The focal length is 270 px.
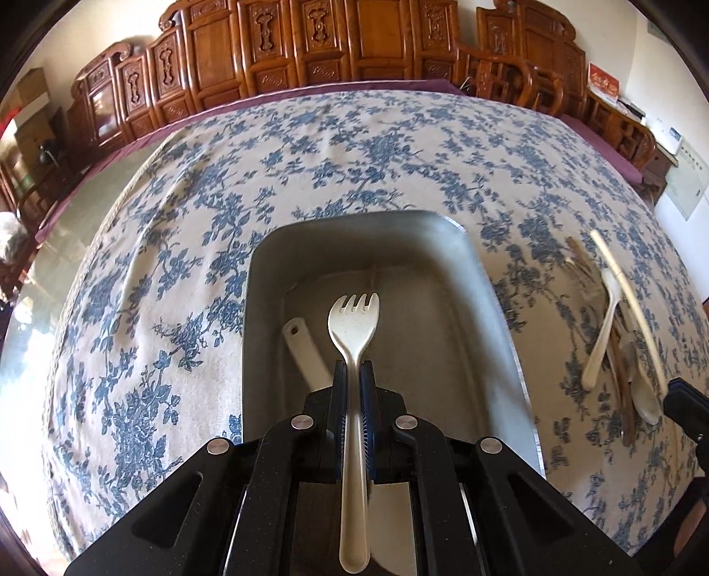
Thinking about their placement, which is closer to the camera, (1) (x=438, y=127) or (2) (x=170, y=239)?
(2) (x=170, y=239)

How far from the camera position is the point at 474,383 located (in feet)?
0.492

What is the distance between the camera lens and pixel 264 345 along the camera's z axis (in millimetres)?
136

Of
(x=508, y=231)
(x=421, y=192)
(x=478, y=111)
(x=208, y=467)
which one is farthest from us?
(x=478, y=111)

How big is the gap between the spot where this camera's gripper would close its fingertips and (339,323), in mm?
25

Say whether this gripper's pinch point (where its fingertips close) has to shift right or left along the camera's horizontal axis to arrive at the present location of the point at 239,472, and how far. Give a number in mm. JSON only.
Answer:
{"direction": "left", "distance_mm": 34}

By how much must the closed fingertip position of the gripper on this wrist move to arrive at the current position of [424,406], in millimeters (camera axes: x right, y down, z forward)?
(41, 26, 16)

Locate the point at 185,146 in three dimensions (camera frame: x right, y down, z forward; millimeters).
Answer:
(-298, -274, 358)

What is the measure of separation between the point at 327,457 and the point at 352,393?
3.9 cm

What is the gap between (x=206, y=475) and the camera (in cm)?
5.3

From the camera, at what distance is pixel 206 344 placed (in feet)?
0.567

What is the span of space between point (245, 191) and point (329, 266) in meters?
0.158

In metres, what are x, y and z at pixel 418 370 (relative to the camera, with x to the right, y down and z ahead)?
(0.039, 0.042, 0.158)

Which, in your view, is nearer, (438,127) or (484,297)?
(484,297)

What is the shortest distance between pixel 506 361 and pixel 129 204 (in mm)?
484

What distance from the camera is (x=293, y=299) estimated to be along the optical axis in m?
0.181

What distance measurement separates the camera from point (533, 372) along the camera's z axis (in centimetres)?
15.2

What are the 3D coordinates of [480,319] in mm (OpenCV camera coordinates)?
(69, 10, 138)

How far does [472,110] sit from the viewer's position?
1.284ft

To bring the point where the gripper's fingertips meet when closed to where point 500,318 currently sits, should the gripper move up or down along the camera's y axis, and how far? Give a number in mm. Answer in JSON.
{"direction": "up", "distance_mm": 27}

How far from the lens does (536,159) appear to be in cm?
30.1

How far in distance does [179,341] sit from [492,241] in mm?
268

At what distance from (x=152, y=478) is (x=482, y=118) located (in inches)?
25.23

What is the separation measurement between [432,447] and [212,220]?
0.271 metres

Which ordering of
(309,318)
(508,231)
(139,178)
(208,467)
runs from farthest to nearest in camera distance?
(139,178), (508,231), (309,318), (208,467)

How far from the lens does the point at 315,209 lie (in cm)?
23.9

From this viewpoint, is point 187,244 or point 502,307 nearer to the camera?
point 502,307
